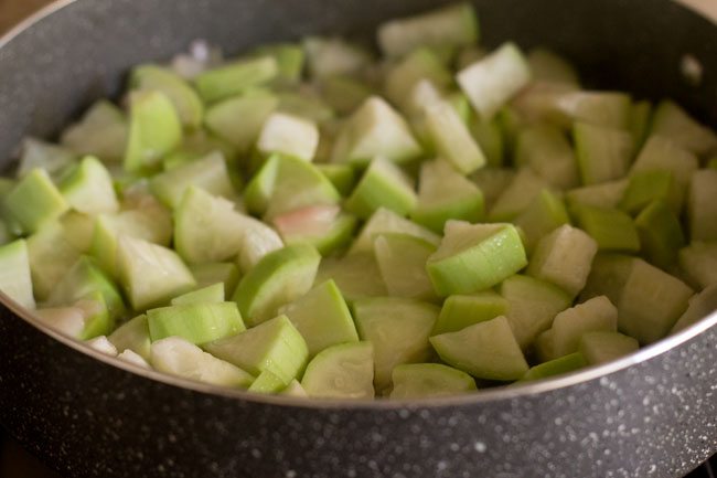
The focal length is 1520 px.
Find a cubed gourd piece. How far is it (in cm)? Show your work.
Location: (265, 349)
Opposite edges: (203, 347), (308, 351)
Size in the image = √((308 - 203)² + (351 - 347)²) = 105 px
True size ≈ 2.9 cm
Distance = focal length · true size / size in the image = 1520 · 2.9 / 105 = 42.0 cm
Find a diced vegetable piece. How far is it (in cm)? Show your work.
Location: (220, 232)
Opposite edges: (175, 216), (280, 247)
Size in the image = √((280 - 175)² + (247 - 216)²) = 109 px
True size ≈ 3.4 cm
Distance = focal length · true size / size in the image = 1520 · 3.4 / 109 = 47.4 cm
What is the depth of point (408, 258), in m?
0.462
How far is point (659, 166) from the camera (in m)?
0.491
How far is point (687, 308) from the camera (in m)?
0.438
